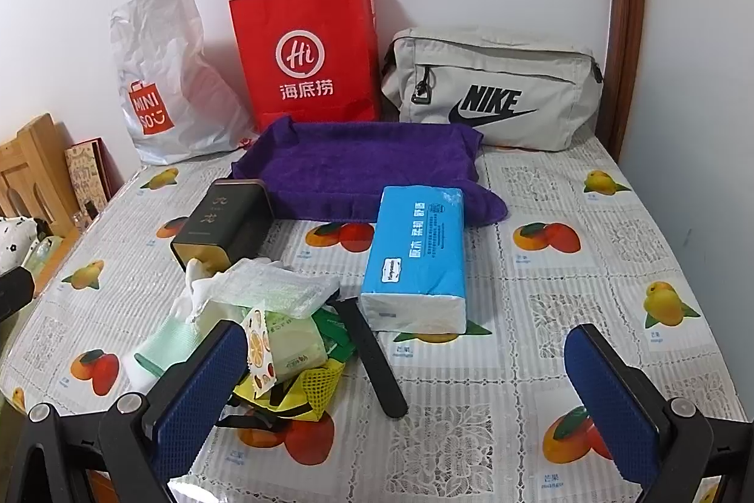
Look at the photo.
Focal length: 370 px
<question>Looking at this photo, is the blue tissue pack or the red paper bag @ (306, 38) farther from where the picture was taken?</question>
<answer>The red paper bag.</answer>
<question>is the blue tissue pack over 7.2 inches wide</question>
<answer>No.</answer>
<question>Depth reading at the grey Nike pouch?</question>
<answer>21 inches.</answer>
